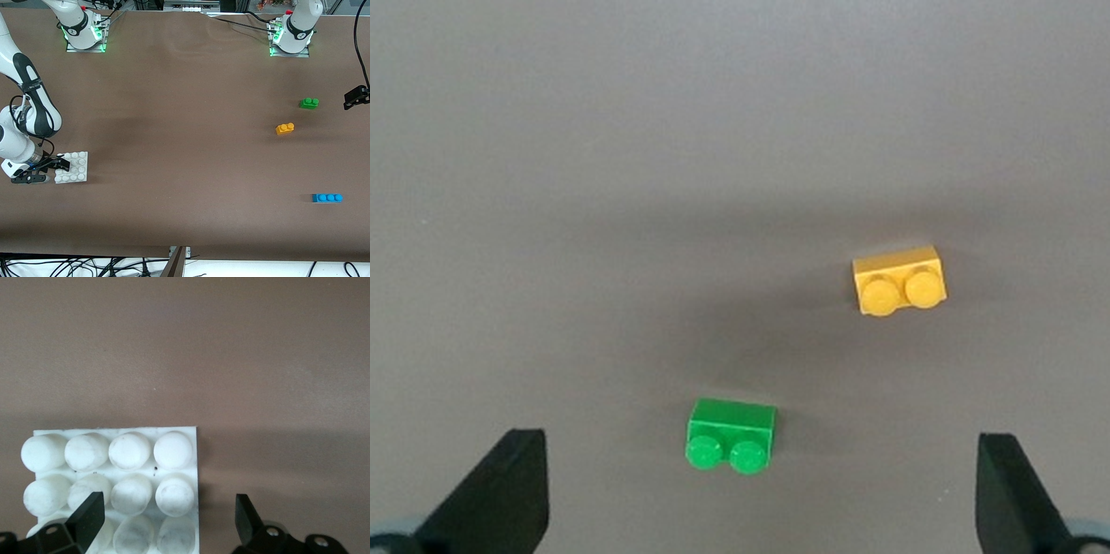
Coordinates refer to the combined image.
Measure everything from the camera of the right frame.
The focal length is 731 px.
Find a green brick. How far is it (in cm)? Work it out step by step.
Location: (734, 434)
Edge pixels: (688, 432), (772, 441)
Apparent size = sqrt((772 - 688)**2 + (441 - 432)**2) = 84 px
Real size ~ 6.2 cm
Depth = focal length * real size / apparent size = 731 * 6.2 / 84 = 54.0 cm
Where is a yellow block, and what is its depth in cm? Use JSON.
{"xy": [898, 282], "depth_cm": 50.9}
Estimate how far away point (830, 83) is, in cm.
53.4
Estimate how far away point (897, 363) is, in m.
0.567
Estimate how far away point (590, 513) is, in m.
0.589
